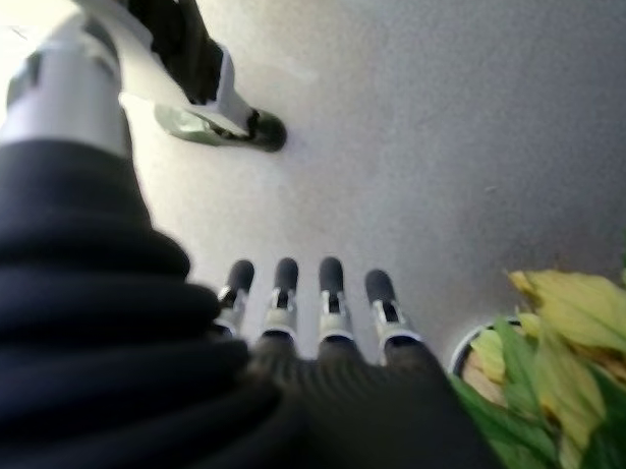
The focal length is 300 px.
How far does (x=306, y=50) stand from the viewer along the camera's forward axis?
0.473 meters

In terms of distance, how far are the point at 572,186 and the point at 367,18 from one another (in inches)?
17.69

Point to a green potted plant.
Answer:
(557, 369)

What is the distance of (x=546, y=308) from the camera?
325mm

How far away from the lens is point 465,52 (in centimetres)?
51.1

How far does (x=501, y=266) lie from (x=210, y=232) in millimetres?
509

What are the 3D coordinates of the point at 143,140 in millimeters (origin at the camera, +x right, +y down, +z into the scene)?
(-257, -142, 445)

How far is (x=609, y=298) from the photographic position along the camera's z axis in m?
0.290

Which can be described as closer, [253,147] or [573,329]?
[573,329]

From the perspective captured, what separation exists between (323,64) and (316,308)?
39.7 centimetres

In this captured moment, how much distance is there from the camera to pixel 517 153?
0.546m

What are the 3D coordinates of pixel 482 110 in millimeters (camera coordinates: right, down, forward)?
(277, -203, 528)

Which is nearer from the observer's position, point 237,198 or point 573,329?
point 573,329

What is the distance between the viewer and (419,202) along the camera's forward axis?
533mm

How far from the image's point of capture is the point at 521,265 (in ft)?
1.880

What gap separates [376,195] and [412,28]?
26.2 centimetres

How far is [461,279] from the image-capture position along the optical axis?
564 mm
